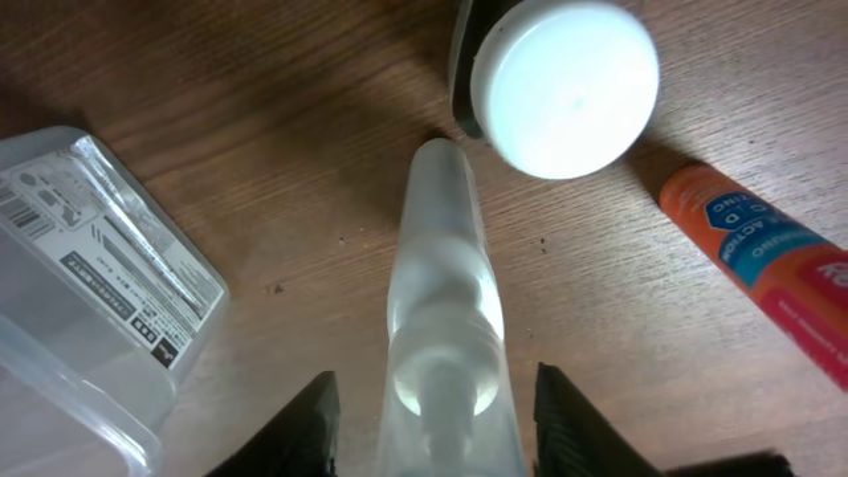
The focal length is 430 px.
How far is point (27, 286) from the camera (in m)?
0.134
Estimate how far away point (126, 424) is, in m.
0.142
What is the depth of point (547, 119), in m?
0.074
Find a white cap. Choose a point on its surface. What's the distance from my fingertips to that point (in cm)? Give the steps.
Where the fingertips would meet: pixel (419, 394), depth: about 9.5 cm
White cap: pixel (566, 65), depth: about 6.9 cm
Ahead = object depth - fingertip depth = 6.9 - 9.5 = -2.6 cm
Right of the fingertips: about 2.4 cm
Down from the fingertips: about -6.3 cm
Total distance = sqrt(ahead^2 + right^2 + down^2) = sqrt((-2.6)^2 + 2.4^2 + (-6.3)^2) = 7.2 cm
